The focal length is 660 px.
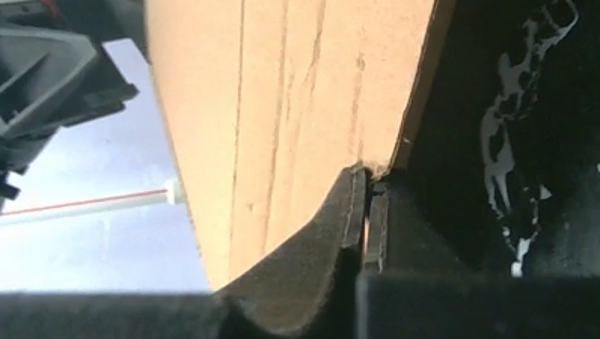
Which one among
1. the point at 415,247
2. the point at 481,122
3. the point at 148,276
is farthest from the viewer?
the point at 148,276

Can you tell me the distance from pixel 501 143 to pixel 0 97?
340mm

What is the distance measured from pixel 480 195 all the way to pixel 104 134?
0.894m

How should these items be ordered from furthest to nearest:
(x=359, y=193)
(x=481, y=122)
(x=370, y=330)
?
1. (x=481, y=122)
2. (x=359, y=193)
3. (x=370, y=330)

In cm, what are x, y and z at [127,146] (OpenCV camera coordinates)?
(-24.8, -3.6, 101.4)

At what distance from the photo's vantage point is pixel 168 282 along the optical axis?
3.346ft

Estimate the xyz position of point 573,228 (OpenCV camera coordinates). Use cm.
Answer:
(6.1, 1.3, 14.0)

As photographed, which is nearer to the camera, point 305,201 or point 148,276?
point 305,201

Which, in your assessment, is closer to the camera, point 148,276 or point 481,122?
point 481,122

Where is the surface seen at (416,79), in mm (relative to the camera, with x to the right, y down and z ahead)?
(21, -16, 116)

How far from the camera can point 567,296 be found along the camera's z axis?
0.106ft

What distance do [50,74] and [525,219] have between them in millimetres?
324

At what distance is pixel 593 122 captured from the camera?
0.128 metres

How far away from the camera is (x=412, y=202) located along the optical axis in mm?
116

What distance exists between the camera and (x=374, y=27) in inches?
4.96

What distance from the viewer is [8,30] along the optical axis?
0.403 meters

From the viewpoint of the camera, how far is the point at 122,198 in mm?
1011

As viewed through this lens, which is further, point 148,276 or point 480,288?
point 148,276

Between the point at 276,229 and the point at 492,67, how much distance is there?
0.274 ft

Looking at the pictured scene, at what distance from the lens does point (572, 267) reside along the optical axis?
5.60 inches

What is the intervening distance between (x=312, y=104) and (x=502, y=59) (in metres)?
0.049

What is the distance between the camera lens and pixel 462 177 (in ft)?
0.617

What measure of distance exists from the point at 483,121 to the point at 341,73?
0.051 metres
